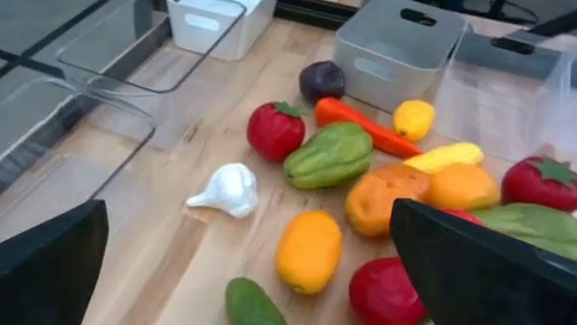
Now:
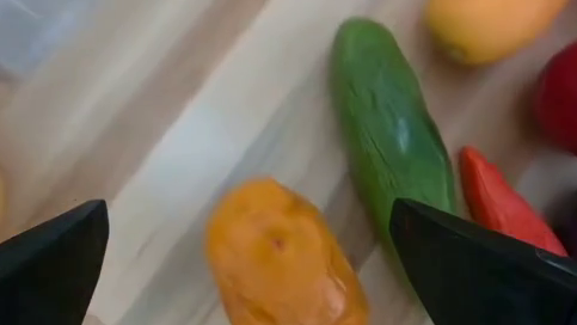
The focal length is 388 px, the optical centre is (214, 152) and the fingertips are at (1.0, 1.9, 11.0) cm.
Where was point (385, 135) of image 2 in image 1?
out of view
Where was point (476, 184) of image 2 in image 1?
out of view
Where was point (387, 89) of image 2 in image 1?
[261, 321]
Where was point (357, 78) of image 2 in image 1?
[243, 317]
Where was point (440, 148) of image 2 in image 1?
out of view
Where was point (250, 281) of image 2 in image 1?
out of view
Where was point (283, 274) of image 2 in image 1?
out of view
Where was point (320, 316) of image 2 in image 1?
out of view
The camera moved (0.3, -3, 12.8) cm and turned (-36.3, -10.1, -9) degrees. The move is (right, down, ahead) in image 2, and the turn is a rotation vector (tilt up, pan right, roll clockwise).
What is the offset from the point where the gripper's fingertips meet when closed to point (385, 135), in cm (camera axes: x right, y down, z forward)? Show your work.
Match in image 1: out of view, so can't triangulate
Depth by eye: about 18.6 cm
Right of the camera = (x - centre x) * depth / focal length = (385 - 214) * 18.6 / 388 = 8.2 cm
Down from the camera = (y - centre y) * depth / focal length = (135 - 152) * 18.6 / 388 = -0.8 cm
From the fingertips = (right, down, depth) - fingertips = (8.2, -0.8, 18.6) - (1.0, 1.9, 11.0) = (7.2, -2.7, 7.6) cm
Between the fingers? no
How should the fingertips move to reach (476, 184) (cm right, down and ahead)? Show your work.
Match in image 1: out of view, so can't triangulate
Depth by eye: about 20.2 cm
Right of the camera: about 13.8 cm
Down from the camera: about 1.7 cm
From the fingertips = (right, down, depth) - fingertips = (13.8, 1.7, 20.2) - (1.0, 1.9, 11.0) = (12.8, -0.2, 9.2) cm
Between the fingers? no
